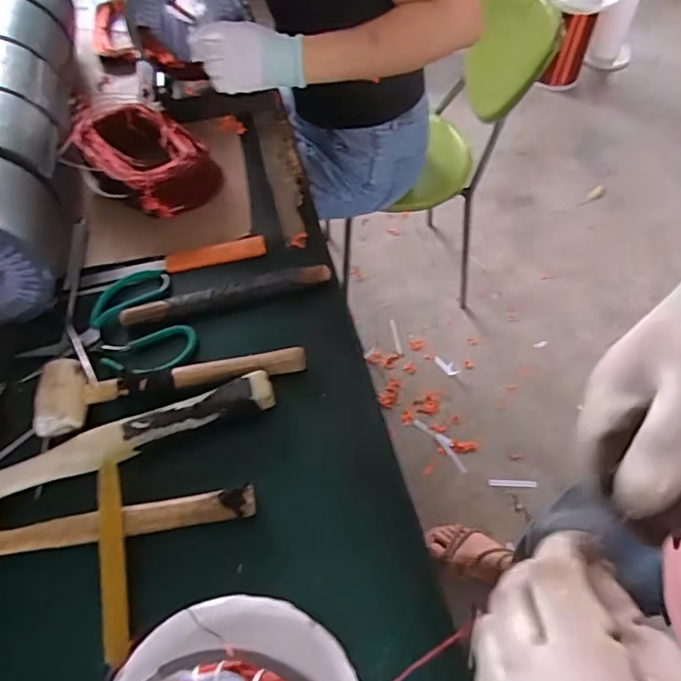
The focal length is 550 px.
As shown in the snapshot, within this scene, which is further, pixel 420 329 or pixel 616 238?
pixel 616 238

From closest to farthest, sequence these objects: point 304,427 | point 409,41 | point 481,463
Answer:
point 304,427
point 409,41
point 481,463

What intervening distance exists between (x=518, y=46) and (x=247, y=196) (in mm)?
766

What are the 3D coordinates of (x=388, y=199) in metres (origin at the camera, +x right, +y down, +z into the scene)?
(0.097, -0.288, 1.118)

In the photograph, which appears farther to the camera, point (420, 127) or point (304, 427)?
point (420, 127)

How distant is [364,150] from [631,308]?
38.76 inches

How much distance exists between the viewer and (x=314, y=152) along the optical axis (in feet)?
3.50

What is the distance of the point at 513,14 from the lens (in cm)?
111.0

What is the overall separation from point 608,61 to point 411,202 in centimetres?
172.6

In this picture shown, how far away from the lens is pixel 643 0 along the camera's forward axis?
2.28 meters

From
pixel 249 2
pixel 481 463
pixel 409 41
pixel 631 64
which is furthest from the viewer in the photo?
pixel 631 64

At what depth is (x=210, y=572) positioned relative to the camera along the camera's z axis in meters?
0.46

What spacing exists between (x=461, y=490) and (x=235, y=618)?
0.94 metres

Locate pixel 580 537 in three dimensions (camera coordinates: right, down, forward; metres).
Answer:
(0.099, 0.081, 0.226)

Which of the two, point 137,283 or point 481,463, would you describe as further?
point 481,463

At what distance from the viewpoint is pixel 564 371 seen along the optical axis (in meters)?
1.44

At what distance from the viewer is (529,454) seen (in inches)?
52.18

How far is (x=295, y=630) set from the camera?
16.87 inches

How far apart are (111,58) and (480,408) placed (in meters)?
1.09

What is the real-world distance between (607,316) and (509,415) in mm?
440

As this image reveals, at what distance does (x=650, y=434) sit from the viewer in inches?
8.85

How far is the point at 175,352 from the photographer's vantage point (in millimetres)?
574

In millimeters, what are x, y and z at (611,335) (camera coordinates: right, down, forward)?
(741, -13, 1496)
